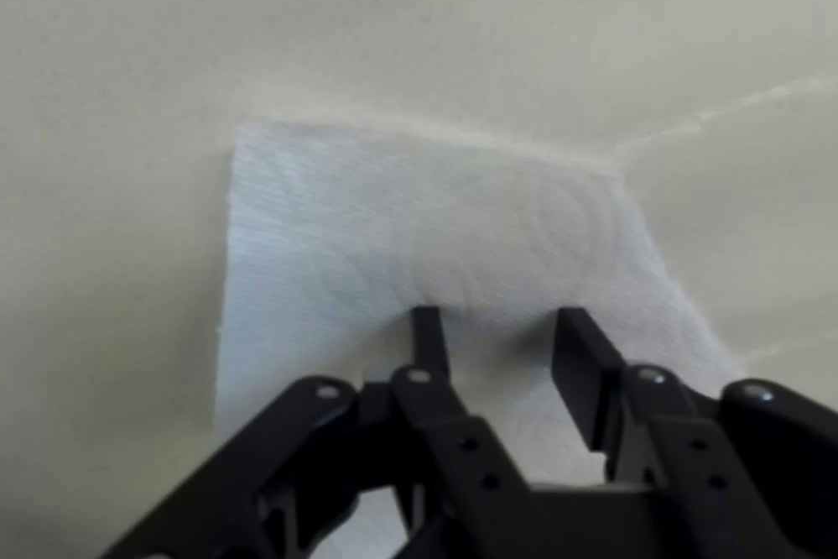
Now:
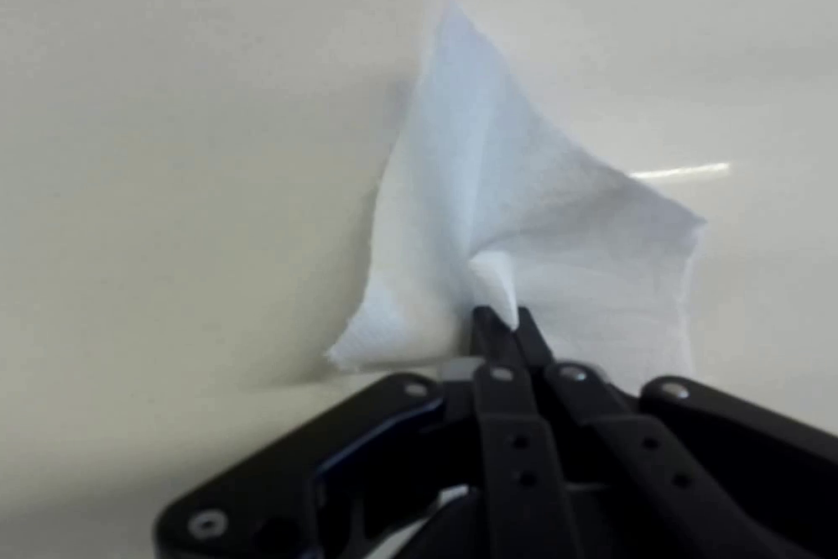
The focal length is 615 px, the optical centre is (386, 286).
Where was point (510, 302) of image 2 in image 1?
moved
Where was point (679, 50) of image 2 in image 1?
out of view
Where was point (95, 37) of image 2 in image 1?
out of view
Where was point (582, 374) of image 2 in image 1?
on the gripper
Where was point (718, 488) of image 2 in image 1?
on the gripper
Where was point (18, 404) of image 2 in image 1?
out of view
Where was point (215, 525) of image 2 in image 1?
on the gripper
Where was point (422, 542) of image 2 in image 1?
on the gripper
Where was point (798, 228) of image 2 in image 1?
out of view
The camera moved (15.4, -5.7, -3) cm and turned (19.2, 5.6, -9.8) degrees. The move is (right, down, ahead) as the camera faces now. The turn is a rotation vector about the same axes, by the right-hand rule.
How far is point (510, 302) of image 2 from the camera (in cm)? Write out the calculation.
Match in image 1: it moved, so can't triangulate
Depth ≈ 15.8 cm
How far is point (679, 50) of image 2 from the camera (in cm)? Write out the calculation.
Match in image 1: out of view, so can't triangulate
Depth ≈ 16.2 cm
